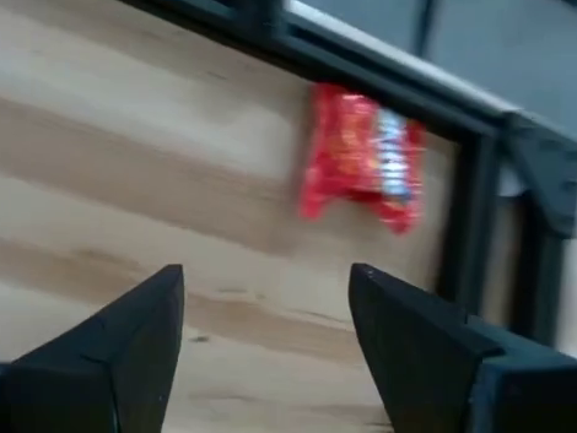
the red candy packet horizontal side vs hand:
Right
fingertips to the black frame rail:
Left 0.6 centimeters; up 7.6 centimeters; forward 12.2 centimeters
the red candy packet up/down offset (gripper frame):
Up 1.8 centimeters
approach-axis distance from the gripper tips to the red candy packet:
11.0 centimeters
